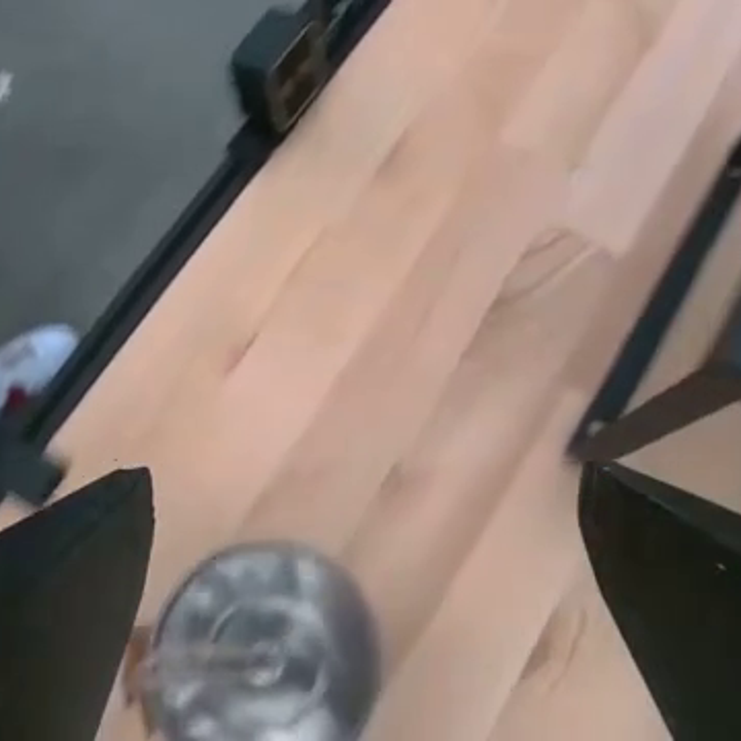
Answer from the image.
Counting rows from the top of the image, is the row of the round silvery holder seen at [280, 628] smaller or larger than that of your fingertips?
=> larger
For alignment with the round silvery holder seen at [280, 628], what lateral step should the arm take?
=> 0.018 m left
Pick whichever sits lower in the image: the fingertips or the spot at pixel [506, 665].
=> the spot at pixel [506, 665]
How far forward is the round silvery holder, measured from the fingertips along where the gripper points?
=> 0.061 m
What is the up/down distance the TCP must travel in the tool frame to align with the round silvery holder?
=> 0.082 m down
